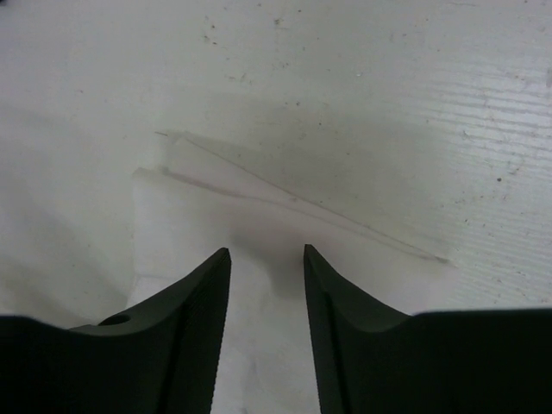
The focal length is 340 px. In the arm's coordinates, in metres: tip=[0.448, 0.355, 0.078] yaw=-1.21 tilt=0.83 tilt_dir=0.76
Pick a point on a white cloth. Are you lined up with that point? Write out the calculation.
White cloth: pixel (200, 207)
Where the gripper would land if lowered vertically: (301, 234)
Error right in the image ≈ -0.067 m
Error up in the image ≈ 0.013 m
Image right, in the arm's axes = (cos(yaw), sin(yaw)) = (cos(-1.21), sin(-1.21)) = (0.353, -0.936)
Image up, in the arm's axes = (-sin(yaw), cos(yaw)) = (0.936, 0.353)
Move = error right × image right + error up × image up = -0.067 × (0.353, -0.936) + 0.013 × (0.936, 0.353) = (-0.011, 0.067) m
Target = tip + move = (0.448, 0.355) + (-0.011, 0.067) = (0.437, 0.422) m
Distance to move = √((-0.011)² + 0.067²) = 0.068 m
Lined up (within 0.02 m)? 0.068 ≥ 0.02, so no
